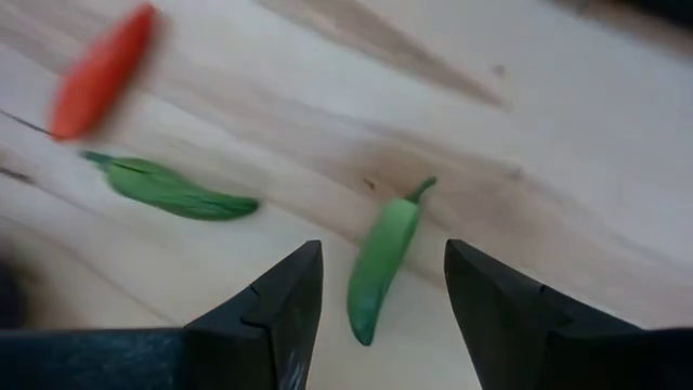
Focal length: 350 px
Q: When the small green chili at column 381, row 265 is pulled away from the green pod at column 173, row 190, which side of the small green chili at column 381, row 265 goes last, left or right?
A: left
Q: Which way should I push the small green chili at column 381, row 265 to get it closer to the red chili at column 103, row 70: left or right, from the camera's view?
A: left
Q: Pulling the green pod at column 173, row 190 to centre it in the picture: is the trailing edge its right or left side?
A: left
